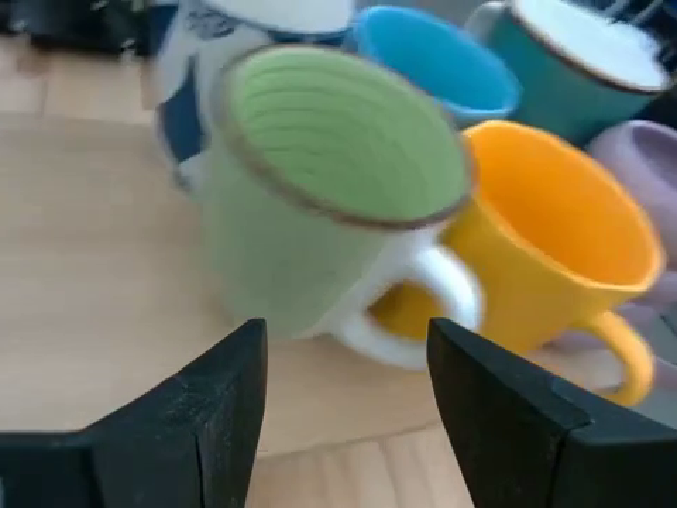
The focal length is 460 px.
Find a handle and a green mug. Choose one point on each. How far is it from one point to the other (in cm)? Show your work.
Handle: at (610, 326), depth ≈ 16.5 cm
Green mug: at (336, 185), depth ≈ 17.2 cm
Difference across the image ≈ 11.2 cm
Depth difference = 17.2 − 16.5 = 0.7 cm
Distance = √(difference across the image² + depth difference²) = √(11.2² + 0.7²) = 11.2 cm
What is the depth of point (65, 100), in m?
0.466
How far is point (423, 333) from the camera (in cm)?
20.5
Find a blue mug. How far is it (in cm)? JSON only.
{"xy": [402, 37], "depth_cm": 25.2}
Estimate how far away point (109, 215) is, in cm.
22.8
